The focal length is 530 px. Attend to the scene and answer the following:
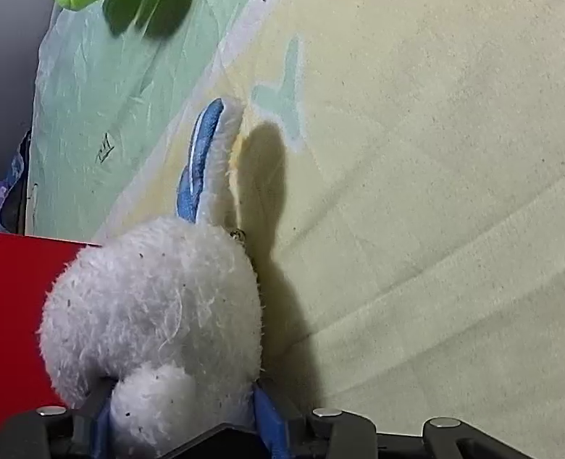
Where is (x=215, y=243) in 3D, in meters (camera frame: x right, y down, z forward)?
(-0.017, 0.004, 0.138)

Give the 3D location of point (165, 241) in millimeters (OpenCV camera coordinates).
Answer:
(-29, 3, 134)

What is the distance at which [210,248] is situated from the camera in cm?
13.7

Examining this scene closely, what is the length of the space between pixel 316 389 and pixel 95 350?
7.3cm

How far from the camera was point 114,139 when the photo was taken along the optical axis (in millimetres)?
355

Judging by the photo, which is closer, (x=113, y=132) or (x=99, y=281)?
(x=99, y=281)

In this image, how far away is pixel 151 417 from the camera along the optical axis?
0.376 feet

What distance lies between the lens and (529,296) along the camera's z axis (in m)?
0.112

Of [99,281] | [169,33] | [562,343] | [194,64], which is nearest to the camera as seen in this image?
[562,343]

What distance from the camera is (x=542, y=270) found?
0.111m

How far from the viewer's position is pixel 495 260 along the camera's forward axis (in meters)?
0.121

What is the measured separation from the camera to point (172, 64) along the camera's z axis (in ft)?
0.953

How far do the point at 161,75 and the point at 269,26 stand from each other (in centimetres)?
10.9

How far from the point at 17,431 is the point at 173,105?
0.739 feet

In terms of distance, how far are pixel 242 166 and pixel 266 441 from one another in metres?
0.129

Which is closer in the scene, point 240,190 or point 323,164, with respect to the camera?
point 323,164

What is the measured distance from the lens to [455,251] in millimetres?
131

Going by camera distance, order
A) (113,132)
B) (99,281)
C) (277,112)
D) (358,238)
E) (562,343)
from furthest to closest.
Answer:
1. (113,132)
2. (277,112)
3. (358,238)
4. (99,281)
5. (562,343)

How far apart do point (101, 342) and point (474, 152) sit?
10.2 centimetres

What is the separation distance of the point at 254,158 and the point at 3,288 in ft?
0.597

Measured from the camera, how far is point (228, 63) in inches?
9.32

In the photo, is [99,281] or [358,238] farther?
[358,238]

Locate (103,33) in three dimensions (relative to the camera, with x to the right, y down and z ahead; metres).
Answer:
(-0.145, -0.167, 0.419)
